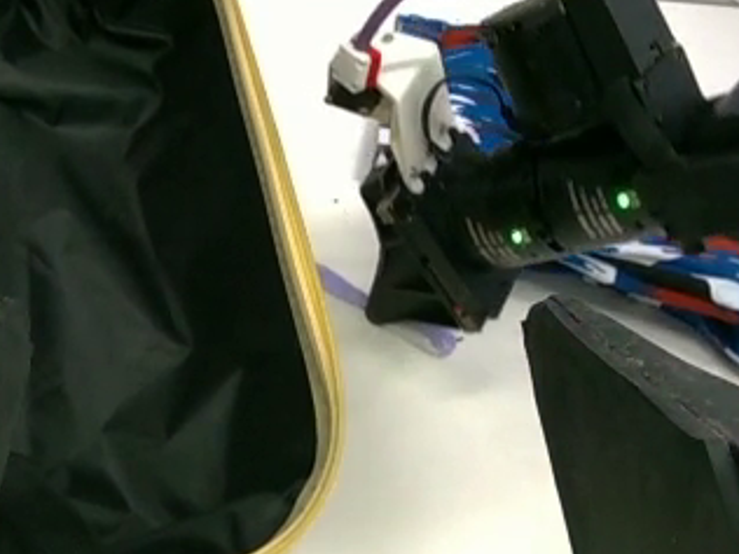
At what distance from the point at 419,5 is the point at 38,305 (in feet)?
1.434

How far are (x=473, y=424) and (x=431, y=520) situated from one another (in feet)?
0.223

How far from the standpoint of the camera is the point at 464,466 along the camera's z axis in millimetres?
526

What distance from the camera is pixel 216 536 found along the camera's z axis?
366 mm

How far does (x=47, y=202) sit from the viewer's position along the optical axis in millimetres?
495

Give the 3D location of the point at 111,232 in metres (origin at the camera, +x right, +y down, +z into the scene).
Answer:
(-0.145, -0.025, 0.504)

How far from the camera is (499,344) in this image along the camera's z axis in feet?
1.913

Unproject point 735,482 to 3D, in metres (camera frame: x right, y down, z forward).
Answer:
(0.032, 0.018, 0.084)

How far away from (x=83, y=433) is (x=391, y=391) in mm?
179

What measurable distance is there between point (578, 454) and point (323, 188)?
1.590 feet

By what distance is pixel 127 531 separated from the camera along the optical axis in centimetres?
42.4

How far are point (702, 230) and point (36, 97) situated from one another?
1.224 ft

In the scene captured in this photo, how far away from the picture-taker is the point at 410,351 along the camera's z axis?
555mm

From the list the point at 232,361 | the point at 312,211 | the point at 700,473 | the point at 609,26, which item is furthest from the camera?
the point at 312,211

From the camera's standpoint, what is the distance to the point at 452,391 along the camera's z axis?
1.809 ft

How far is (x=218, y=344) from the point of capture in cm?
46.7

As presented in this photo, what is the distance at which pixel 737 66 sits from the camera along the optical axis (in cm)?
87.2

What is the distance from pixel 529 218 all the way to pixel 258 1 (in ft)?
1.185

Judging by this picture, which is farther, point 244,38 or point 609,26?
point 244,38

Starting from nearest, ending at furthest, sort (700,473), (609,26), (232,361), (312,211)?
(700,473) → (609,26) → (232,361) → (312,211)

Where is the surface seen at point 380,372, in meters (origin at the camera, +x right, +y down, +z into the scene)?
(0.005, 0.055, 0.540)

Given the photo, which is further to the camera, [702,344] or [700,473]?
[702,344]

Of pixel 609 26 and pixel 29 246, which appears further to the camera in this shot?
pixel 29 246
